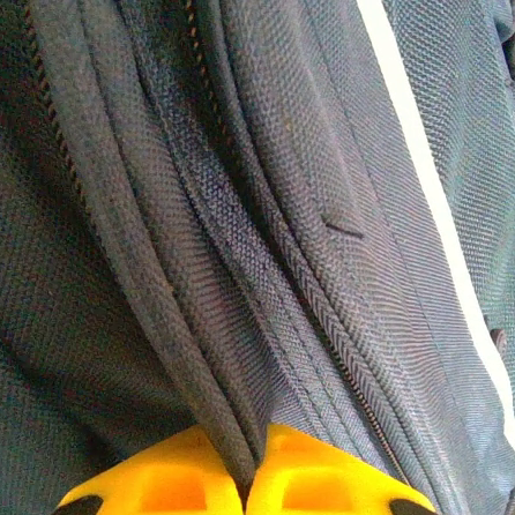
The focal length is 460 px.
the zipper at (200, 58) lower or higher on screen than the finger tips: higher
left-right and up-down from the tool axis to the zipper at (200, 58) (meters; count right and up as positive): -0.008, 0.072
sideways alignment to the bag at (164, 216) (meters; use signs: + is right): -0.013
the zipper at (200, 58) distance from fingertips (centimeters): 7.3
